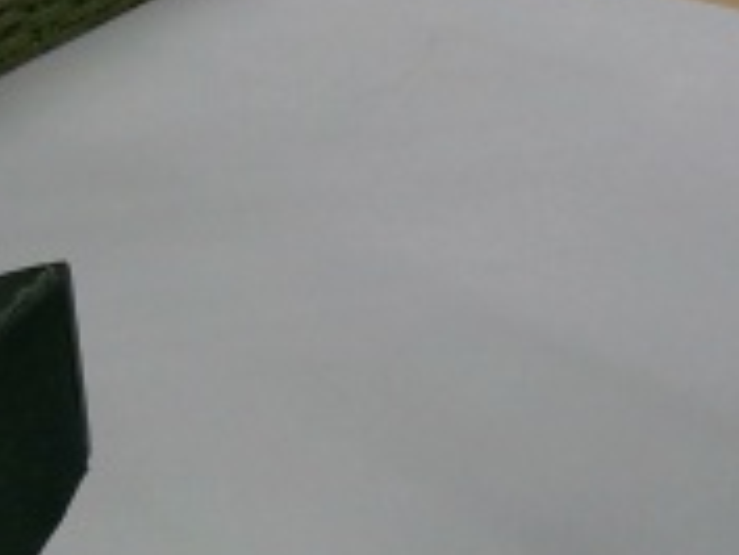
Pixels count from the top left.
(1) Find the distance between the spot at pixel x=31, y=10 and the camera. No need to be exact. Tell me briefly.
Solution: Roughly 0.46 metres from the viewpoint.
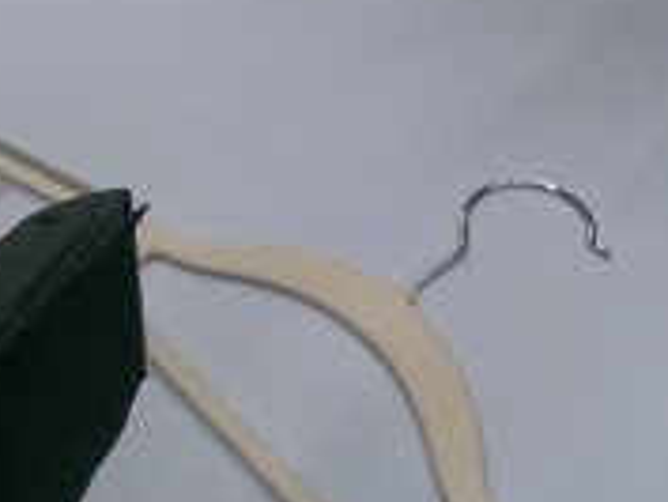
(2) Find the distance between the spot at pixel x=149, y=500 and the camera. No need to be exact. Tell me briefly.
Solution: Roughly 0.23 metres from the viewpoint.
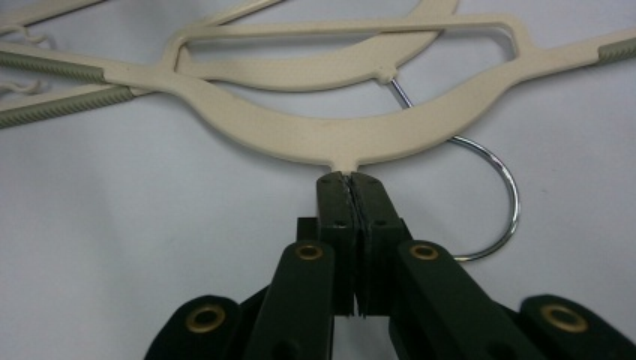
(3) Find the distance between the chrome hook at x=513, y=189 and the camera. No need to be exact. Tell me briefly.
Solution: Roughly 0.11 metres from the viewpoint.
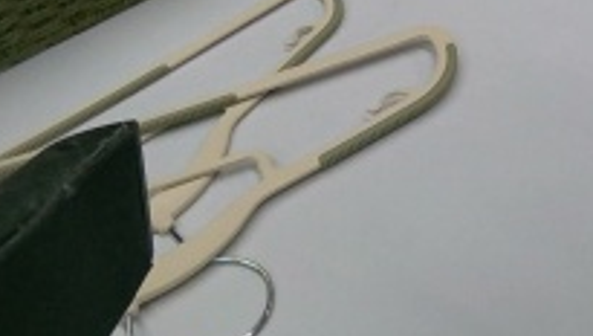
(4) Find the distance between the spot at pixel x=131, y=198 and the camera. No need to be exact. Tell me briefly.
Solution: Roughly 0.09 metres from the viewpoint.
